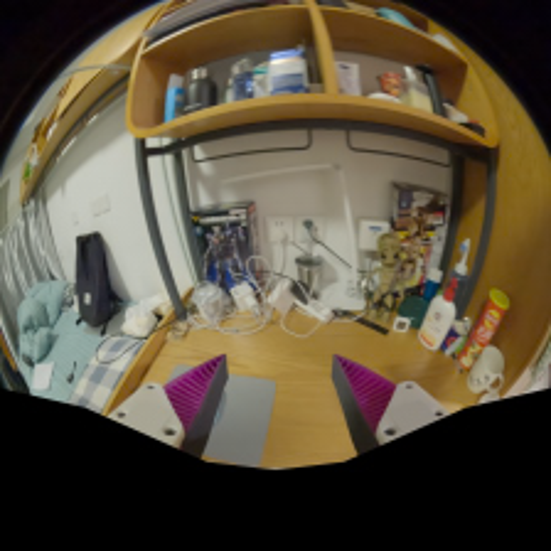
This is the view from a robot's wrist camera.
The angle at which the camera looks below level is 31°.
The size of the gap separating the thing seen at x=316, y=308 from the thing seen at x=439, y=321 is 0.246 metres.
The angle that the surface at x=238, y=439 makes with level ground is 0°.
